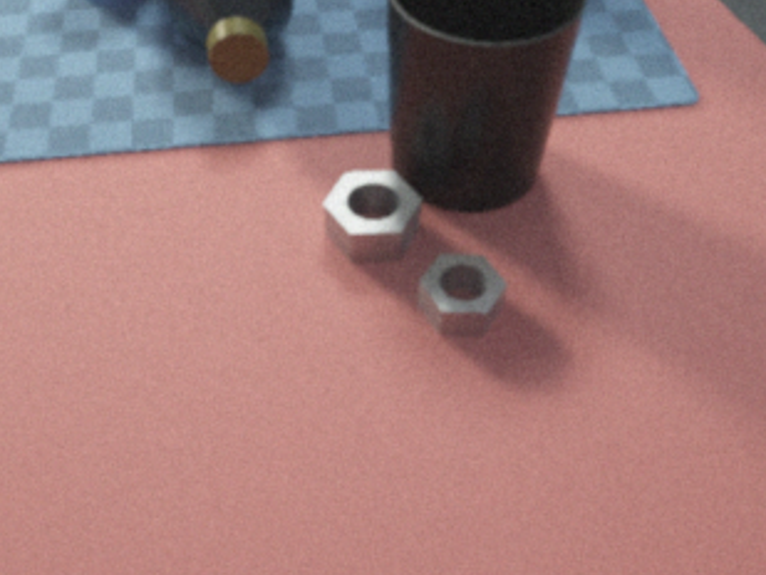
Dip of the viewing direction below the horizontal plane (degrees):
50
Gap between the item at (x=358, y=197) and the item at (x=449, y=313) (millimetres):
20
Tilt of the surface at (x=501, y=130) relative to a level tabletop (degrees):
87
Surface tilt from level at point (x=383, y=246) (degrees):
90
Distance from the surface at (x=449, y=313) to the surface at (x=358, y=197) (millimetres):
80
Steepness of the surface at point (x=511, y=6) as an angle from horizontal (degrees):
88
